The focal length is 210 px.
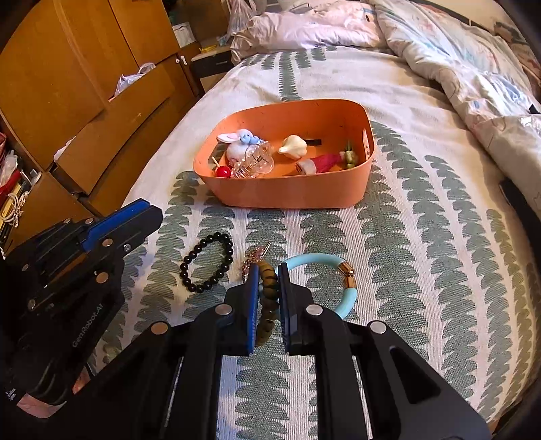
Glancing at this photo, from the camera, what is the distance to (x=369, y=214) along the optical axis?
200 mm

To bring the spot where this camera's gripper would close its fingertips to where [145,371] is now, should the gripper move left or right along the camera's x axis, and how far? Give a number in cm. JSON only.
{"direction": "left", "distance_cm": 3.9}

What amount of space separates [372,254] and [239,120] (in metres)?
0.26

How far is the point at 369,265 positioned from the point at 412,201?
0.09m

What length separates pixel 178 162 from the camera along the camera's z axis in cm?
34.0

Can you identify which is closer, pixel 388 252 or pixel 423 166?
pixel 388 252

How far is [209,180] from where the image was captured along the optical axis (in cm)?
21.5

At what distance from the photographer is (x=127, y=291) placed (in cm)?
21.2

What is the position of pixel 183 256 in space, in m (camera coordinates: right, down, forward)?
(-0.102, 0.048, 0.237)

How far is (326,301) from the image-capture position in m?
0.17

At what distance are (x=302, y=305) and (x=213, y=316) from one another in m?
0.04

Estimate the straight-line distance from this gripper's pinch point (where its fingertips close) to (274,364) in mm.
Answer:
96

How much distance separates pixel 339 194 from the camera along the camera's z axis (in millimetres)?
195

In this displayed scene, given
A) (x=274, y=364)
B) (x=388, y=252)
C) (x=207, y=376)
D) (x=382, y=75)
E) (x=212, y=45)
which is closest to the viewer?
(x=207, y=376)

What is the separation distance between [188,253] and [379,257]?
21.2 cm

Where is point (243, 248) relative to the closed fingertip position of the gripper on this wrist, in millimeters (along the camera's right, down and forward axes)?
(-27, -2, 103)

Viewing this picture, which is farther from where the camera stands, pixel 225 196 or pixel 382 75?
pixel 382 75

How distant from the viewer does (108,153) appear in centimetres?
69.2

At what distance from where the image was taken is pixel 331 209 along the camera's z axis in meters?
0.22

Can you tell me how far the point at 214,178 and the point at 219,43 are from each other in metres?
1.71

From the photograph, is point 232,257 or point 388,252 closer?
point 388,252

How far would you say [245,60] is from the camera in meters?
0.75

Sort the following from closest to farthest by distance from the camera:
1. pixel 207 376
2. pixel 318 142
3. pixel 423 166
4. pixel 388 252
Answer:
pixel 207 376 → pixel 388 252 → pixel 423 166 → pixel 318 142

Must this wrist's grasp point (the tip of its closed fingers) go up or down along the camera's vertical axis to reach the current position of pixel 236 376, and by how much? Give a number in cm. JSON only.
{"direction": "down", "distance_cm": 10.7}

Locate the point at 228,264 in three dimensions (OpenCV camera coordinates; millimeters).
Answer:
(-43, 51, 223)

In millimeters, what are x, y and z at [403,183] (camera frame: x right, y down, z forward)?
(158, -39, 203)

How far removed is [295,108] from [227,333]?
284 mm
